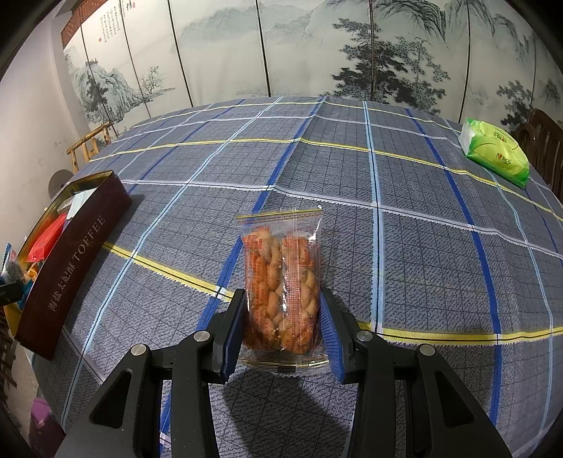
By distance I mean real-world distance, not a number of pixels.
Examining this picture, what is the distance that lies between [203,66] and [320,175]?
3.799 feet

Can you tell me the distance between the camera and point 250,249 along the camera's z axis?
0.130m

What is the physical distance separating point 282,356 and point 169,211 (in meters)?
0.180

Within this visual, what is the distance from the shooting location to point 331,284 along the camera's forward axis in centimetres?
13.5

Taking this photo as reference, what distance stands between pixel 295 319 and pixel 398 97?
1051mm

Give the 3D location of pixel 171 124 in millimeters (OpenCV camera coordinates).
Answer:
(-288, -296, 451)

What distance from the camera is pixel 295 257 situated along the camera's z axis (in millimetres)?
125

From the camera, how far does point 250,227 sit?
14.0 centimetres

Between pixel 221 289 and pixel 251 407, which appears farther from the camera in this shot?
pixel 221 289

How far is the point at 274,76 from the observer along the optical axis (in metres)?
0.832

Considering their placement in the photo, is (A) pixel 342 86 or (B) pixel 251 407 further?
(A) pixel 342 86

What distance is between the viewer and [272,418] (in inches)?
3.34

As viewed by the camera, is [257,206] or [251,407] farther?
[257,206]

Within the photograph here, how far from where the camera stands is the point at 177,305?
0.134m

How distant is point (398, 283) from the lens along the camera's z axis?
128 mm

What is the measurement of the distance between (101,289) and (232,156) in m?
0.219

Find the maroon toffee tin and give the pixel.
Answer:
(74,267)

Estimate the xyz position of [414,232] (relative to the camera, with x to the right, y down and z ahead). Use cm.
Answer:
(10.8, -0.5, 15.4)
